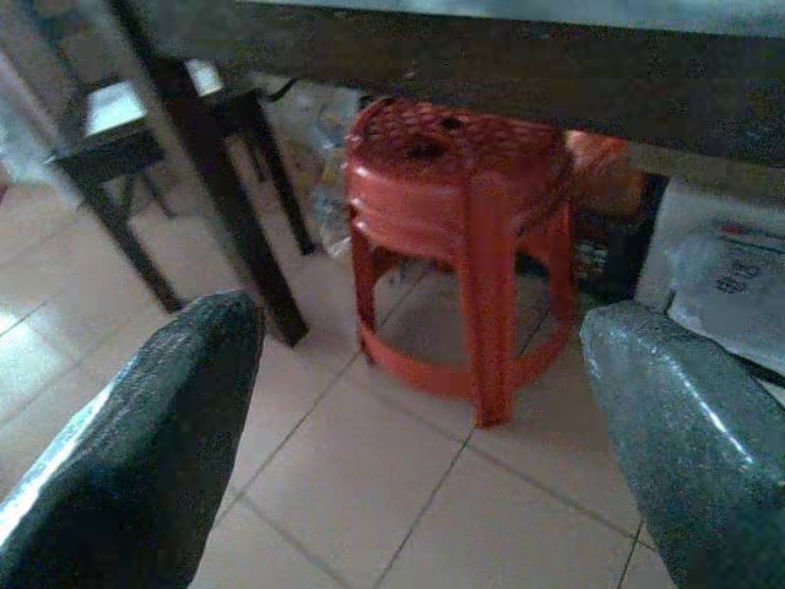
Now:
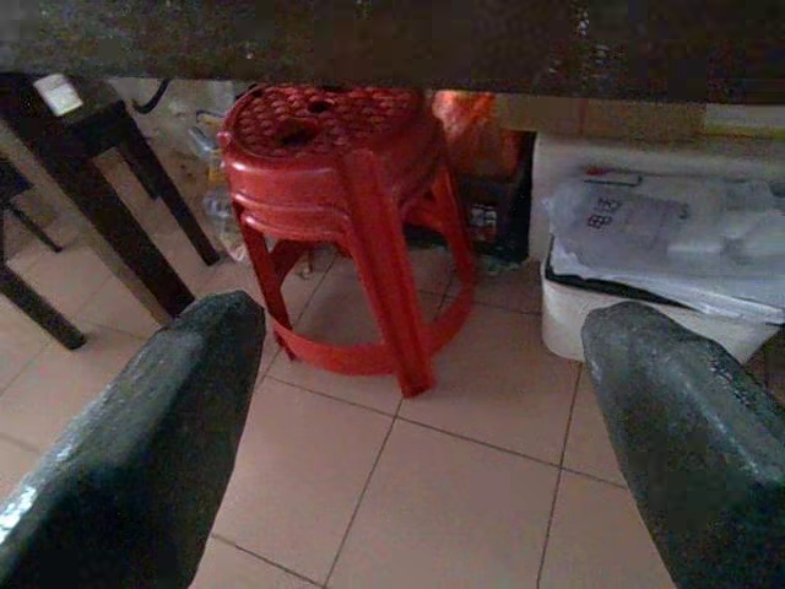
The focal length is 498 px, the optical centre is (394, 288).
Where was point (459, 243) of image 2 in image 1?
[563, 280]
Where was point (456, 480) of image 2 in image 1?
[519, 525]
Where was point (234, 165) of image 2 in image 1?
[357, 169]
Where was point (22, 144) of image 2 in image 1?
[170, 123]
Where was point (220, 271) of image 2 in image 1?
[313, 263]
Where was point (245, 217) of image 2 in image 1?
[357, 222]
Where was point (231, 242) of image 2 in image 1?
[330, 237]
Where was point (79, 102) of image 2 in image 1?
[219, 85]
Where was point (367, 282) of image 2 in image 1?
[466, 307]
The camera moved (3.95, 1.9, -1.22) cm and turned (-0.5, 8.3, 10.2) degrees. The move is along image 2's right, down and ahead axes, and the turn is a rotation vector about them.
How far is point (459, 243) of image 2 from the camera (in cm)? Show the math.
In image 1: (563, 280)
Lens distortion: small
Without the rotation = (563, 280) rotated by (0.5, -8.3, -10.2) degrees = (482, 254)
Parallax in x = 482 - 459 = 23 px
Pixels from centre = 482 - 394 = 88 px
Depth = (focal length × move right - pixels from centre × move ahead) / parallax = (498 × 3.95 - 88 × (-1.22)) / 23 = (1967.1 - (-107.36)) / 23 = 2074.46 / 23 = 90.2 cm
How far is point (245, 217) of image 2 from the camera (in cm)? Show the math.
In image 1: (357, 222)
Lens distortion: small
Without the rotation = (357, 222) rotated by (0.5, -8.3, -10.2) degrees = (272, 230)
Parallax in x = 272 - 245 = 27 px
Pixels from centre = 272 - 394 = -122 px
Depth = (focal length × move right - pixels from centre × move ahead) / parallax = (498 × 3.95 - (-122) × (-1.22)) / 27 = (1967.1 - 148.84) / 27 = 1818.26 / 27 = 67.3 cm
